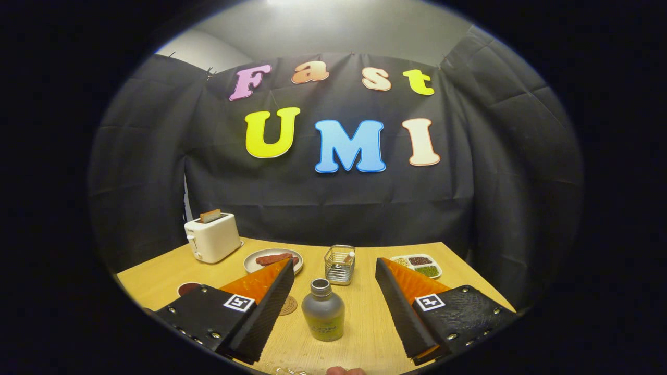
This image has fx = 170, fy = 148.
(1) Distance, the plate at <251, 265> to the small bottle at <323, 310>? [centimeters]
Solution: about 39.3cm
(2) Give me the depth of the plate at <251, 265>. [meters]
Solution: about 0.459m
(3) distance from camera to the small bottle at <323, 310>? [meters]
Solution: about 0.179m
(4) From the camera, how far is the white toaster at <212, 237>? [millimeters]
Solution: about 471mm
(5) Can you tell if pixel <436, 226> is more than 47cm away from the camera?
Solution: yes
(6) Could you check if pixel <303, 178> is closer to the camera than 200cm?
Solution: yes
